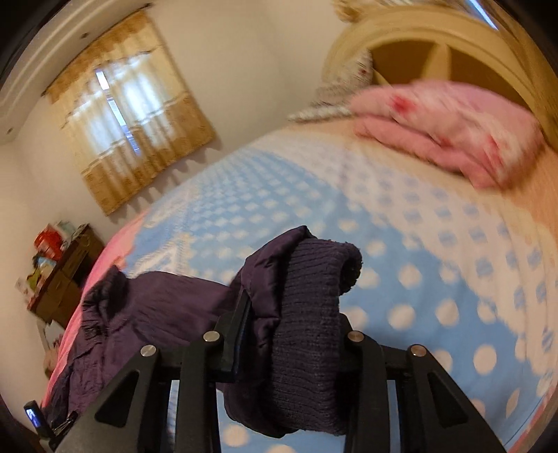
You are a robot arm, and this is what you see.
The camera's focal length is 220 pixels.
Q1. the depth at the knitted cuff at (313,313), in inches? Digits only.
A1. 3

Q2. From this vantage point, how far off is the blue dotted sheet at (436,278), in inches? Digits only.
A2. 8

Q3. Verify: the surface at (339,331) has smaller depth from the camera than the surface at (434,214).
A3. Yes.

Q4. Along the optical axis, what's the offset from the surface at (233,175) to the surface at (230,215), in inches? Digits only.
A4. -11

